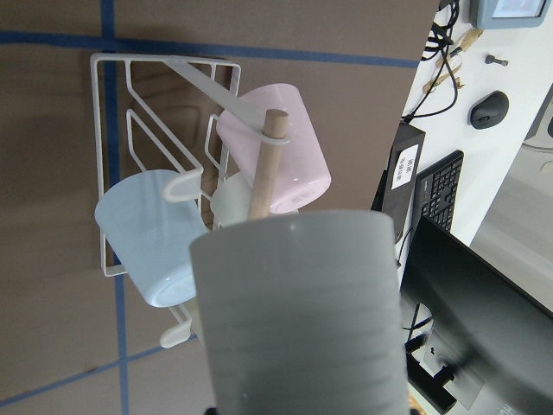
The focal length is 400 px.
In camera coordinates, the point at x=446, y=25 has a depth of 64.6 centimeters.
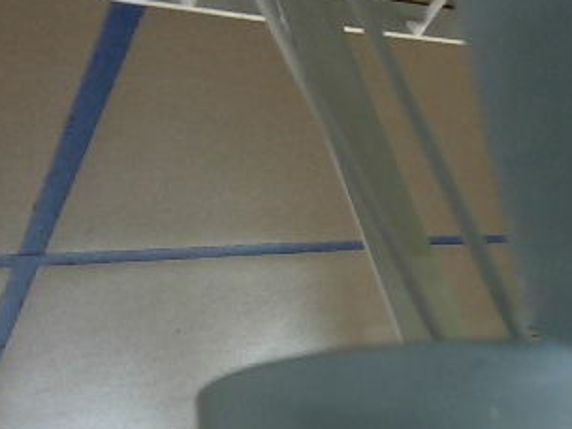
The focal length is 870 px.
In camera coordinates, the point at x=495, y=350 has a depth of 9.1 centimeters.
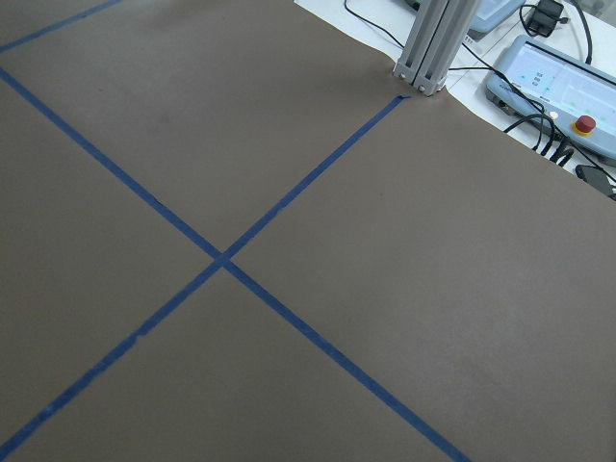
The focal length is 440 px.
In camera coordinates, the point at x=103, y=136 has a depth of 49.7 centimeters.
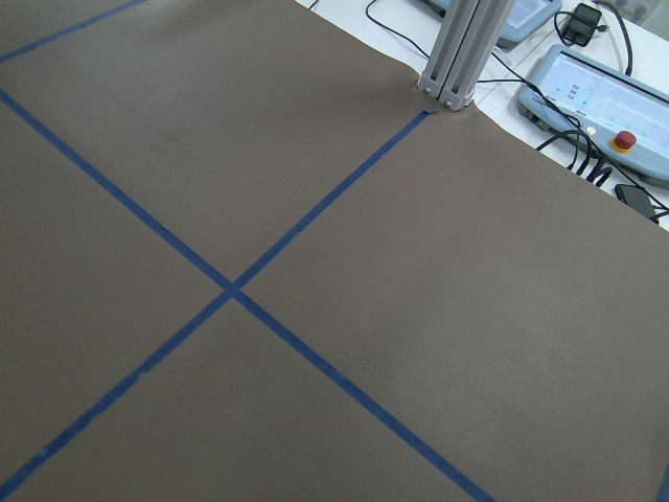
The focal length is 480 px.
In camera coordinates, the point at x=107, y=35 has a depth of 60.2 centimeters.
